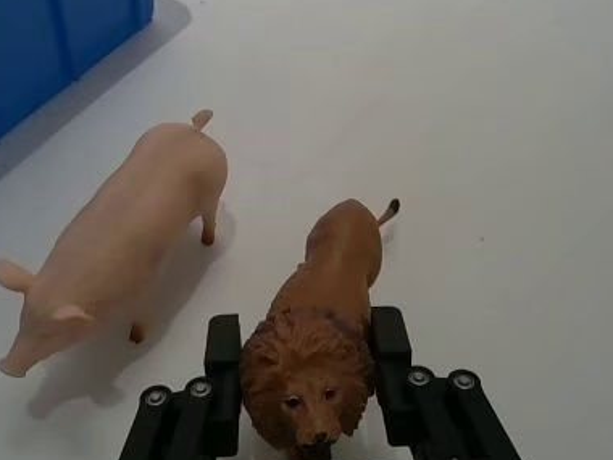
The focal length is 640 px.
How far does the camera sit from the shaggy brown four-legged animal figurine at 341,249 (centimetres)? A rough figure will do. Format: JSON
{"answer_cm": 18}

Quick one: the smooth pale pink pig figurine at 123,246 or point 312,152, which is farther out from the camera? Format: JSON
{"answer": "point 312,152"}

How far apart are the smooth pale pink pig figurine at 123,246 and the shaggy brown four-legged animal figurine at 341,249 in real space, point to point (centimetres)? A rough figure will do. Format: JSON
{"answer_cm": 6}

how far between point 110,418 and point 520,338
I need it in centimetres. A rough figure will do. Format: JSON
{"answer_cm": 14}

